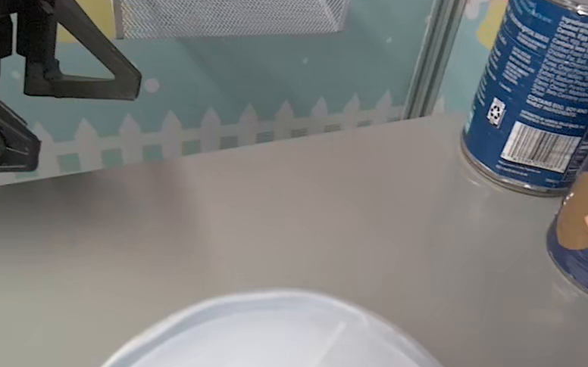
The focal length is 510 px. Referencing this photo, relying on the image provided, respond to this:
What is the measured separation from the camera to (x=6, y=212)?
0.273 metres

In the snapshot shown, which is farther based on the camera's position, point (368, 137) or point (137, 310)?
point (368, 137)

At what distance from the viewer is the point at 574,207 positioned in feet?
0.909

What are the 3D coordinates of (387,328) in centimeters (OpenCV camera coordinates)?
(1.6, 2.4, 8.8)

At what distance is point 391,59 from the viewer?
0.835m

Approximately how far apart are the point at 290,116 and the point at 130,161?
25.9 centimetres

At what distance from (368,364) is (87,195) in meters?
0.246

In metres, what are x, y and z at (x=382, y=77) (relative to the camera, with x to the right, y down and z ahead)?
(0.141, -0.158, 0.851)

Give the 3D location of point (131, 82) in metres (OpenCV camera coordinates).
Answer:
(-0.095, -0.054, 0.296)

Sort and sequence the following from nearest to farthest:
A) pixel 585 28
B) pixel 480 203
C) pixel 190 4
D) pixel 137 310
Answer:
pixel 137 310 → pixel 585 28 → pixel 480 203 → pixel 190 4

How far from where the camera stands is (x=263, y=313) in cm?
8.9

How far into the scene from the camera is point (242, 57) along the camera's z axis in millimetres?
742

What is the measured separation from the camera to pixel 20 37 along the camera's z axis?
0.982 feet

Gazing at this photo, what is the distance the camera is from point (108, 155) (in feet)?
2.478

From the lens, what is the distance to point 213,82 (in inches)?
29.49

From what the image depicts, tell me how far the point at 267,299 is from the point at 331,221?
0.686 ft

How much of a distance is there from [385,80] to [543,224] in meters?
0.565

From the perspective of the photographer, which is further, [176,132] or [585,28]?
[176,132]

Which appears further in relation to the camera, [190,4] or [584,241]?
[190,4]

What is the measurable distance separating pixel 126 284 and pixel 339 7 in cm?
41.9

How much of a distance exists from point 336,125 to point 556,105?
582 millimetres

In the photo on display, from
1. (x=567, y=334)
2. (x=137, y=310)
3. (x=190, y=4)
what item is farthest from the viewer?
(x=190, y=4)

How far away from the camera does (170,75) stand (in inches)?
28.36
